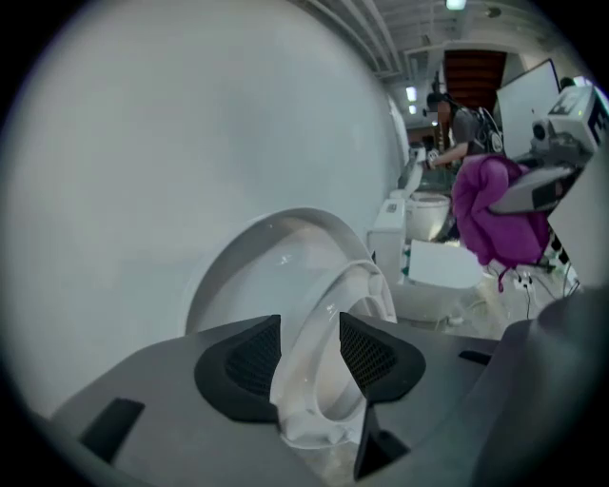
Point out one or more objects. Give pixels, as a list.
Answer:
- lid (252,276)
- raised seat (328,319)

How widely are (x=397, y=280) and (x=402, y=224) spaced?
1.032 feet

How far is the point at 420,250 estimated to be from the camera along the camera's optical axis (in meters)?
0.790

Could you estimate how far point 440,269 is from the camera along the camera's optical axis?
631mm

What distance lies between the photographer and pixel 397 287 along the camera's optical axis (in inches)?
28.77

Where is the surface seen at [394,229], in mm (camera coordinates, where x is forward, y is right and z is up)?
(575, 363, 59)

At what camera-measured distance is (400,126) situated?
2345 mm

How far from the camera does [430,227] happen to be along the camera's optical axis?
4.316ft

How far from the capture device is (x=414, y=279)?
650 mm

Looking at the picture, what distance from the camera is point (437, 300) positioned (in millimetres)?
610

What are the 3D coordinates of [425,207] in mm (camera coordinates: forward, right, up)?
(1254, 1200, 372)

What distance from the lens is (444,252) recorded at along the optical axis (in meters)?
0.708
